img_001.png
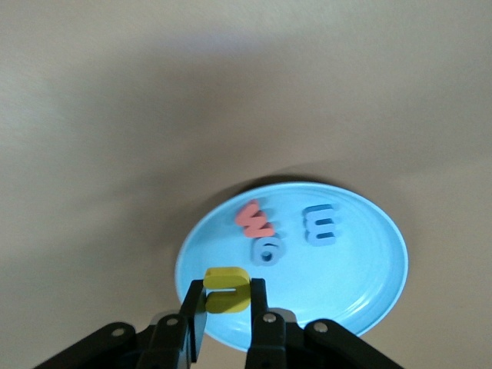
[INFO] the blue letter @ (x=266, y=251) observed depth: 265mm
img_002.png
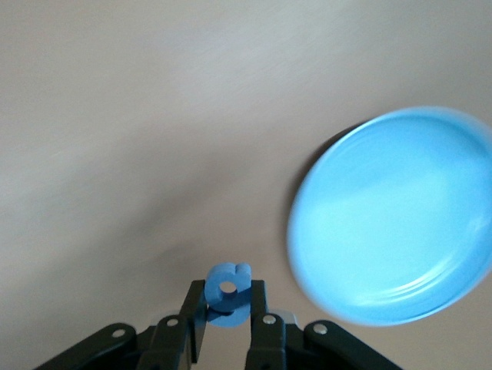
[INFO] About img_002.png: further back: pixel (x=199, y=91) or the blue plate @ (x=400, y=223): The blue plate @ (x=400, y=223)
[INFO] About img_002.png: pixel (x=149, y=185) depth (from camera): 251mm
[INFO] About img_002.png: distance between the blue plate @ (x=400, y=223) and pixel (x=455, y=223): 53mm
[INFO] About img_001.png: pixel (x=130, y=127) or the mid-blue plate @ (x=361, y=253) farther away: The mid-blue plate @ (x=361, y=253)
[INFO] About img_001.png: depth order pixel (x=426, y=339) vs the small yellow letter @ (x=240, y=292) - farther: Pixel (x=426, y=339)
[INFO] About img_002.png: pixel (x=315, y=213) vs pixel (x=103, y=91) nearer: Pixel (x=103, y=91)
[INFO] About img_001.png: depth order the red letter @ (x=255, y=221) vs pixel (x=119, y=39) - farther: The red letter @ (x=255, y=221)
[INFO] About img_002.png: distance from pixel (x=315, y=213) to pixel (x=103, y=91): 201mm
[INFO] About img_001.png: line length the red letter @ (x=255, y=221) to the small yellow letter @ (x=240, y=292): 103mm
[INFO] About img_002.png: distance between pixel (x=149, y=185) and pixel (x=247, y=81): 118mm
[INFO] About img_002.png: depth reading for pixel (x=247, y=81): 237mm
